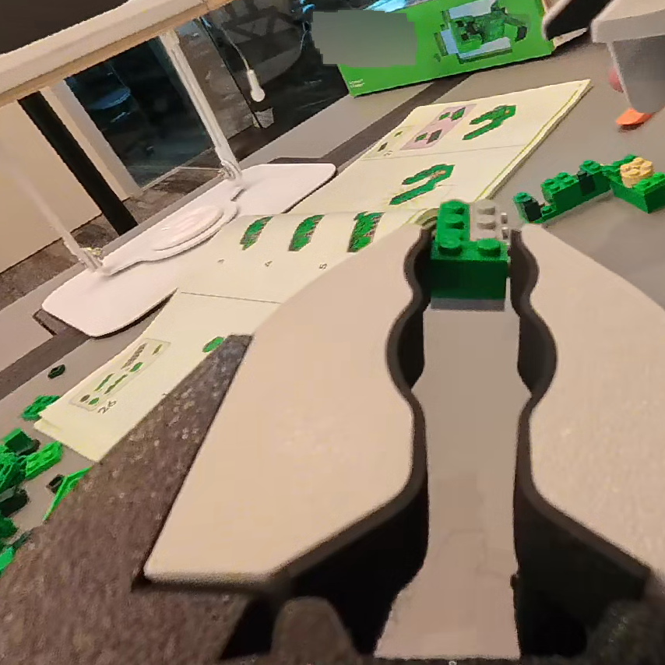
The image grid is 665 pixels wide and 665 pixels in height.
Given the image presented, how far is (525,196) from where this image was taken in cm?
30.9

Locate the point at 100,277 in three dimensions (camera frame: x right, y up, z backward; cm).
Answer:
(-17.6, 4.9, -55.4)

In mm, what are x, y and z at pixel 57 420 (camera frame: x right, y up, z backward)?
(-142, -44, -389)

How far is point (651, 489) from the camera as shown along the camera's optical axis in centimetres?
6.8

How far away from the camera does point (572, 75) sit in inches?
18.29

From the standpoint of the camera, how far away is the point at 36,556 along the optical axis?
0.075m

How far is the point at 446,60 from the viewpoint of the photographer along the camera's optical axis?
1.956 feet

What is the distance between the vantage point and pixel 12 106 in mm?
3578

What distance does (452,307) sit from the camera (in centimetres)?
13.7

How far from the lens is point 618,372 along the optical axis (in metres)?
0.083

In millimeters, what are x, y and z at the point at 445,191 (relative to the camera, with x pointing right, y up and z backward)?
(76, 93, -392)

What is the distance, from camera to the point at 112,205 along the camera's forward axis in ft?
5.343
